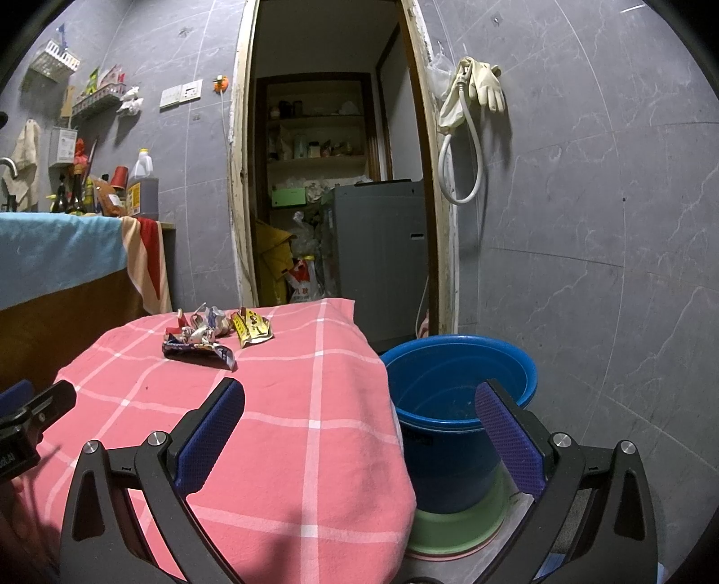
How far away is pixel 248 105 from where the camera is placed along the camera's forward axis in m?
0.759

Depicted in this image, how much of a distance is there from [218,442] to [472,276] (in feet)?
3.359

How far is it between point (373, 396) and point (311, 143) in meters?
2.184

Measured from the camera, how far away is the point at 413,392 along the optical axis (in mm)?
523

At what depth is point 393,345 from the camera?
4.606 ft

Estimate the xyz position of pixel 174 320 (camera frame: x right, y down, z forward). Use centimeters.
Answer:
(-36.5, 4.1, 46.3)

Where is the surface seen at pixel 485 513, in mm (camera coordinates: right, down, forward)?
(243, 406, 363)

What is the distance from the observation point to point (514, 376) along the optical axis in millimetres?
404

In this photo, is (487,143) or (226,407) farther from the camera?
(487,143)

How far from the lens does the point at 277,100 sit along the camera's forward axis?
5.884 ft

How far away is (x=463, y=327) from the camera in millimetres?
1020

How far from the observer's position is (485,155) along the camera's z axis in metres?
0.792

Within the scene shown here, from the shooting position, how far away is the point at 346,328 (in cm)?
38.2

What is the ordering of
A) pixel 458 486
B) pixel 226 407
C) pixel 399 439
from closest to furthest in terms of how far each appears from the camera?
1. pixel 226 407
2. pixel 399 439
3. pixel 458 486

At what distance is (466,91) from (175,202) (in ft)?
3.395

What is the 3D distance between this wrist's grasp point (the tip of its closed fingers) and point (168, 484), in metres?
0.098

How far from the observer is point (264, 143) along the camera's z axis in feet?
5.968

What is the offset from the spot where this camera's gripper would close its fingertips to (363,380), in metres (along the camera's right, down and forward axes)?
(0.005, 0.047, 0.146)

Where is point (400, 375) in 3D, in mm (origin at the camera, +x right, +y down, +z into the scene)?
(80, 141, 495)

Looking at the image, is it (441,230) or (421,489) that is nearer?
(421,489)

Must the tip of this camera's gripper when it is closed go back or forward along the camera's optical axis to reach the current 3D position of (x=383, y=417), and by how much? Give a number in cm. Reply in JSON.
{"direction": "forward", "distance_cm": 11.8}

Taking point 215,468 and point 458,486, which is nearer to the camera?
point 215,468

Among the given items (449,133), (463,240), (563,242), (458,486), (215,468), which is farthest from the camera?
(463,240)

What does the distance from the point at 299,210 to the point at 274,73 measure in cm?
132.6

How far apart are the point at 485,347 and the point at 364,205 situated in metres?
0.927

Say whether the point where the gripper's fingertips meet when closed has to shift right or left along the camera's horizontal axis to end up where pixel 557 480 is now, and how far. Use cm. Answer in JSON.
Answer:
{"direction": "right", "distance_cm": 5.0}

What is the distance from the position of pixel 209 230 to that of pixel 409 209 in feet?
2.987
